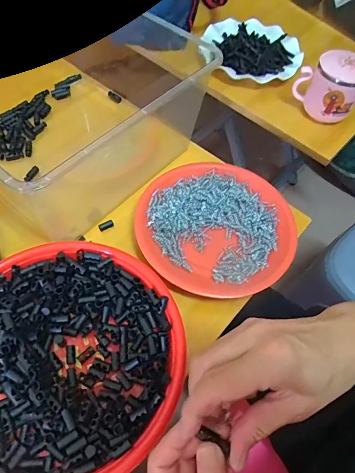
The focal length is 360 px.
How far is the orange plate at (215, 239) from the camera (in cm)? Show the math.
Opposite edges: (134, 230), (297, 230)
True size ≈ 20.6 cm
Size in pixels = 297 - 134 = 163 px
Distance from the camera = focal length · true size / size in pixels = 360 · 20.6 / 163 = 45.5 cm
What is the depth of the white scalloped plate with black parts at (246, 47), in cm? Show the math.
Opposite edges: (201, 38), (304, 54)
True size ≈ 19.3 cm
Size in pixels = √((304 - 201)² + (54 - 38)²) = 104 px
Distance from the camera = focal length · true size / size in pixels = 360 · 19.3 / 104 = 66.8 cm
